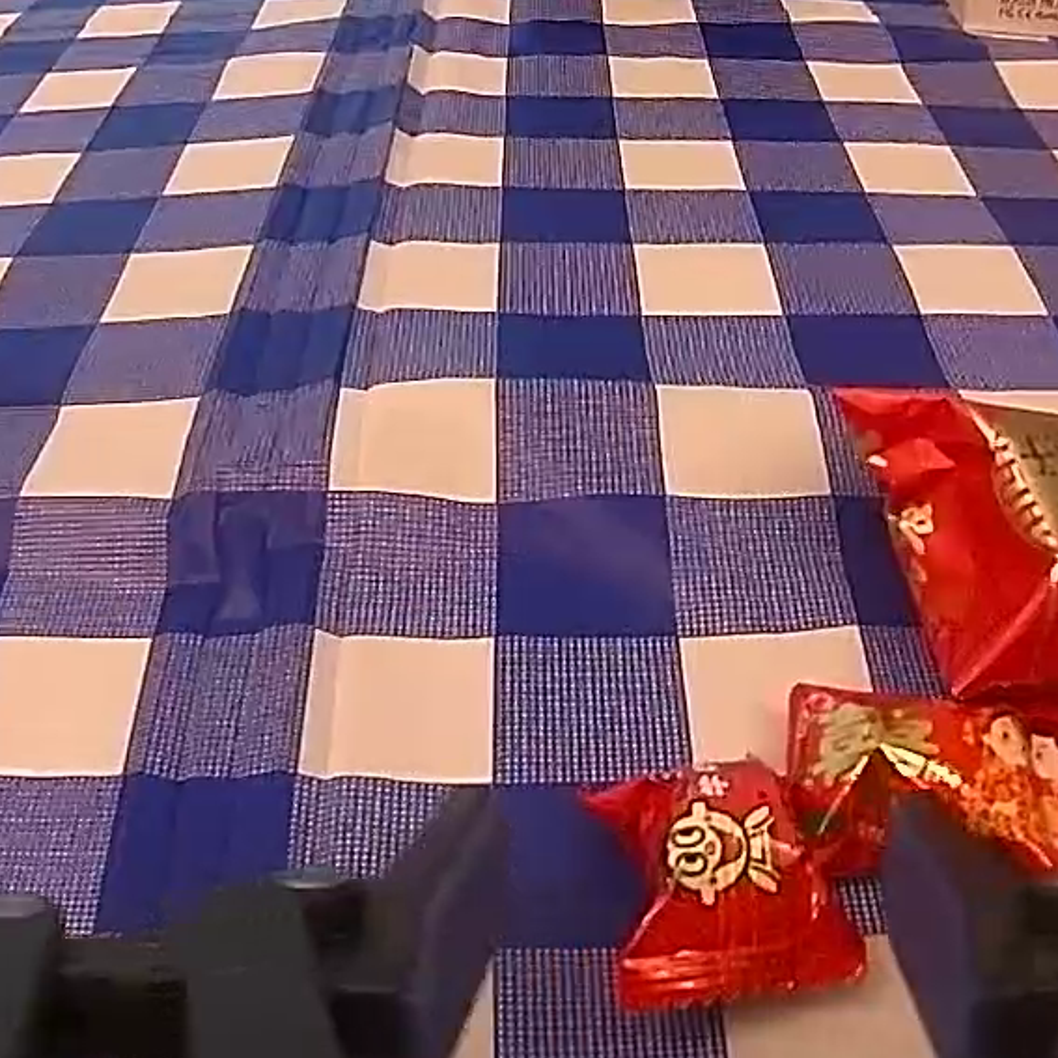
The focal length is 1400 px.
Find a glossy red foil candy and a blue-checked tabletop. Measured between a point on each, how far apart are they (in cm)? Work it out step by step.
Glossy red foil candy: at (726, 885), depth ≈ 16.2 cm
Blue-checked tabletop: at (181, 493), depth ≈ 22.5 cm
Difference across the image ≈ 10.2 cm
Depth difference = 22.5 - 16.2 = 6.3 cm
Straight-line distance = √(difference across the image² + depth difference²) = √(10.2² + 6.3²) = 12.0 cm
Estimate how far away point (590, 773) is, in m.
0.191
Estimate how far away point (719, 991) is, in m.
0.159
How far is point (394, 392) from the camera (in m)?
0.249
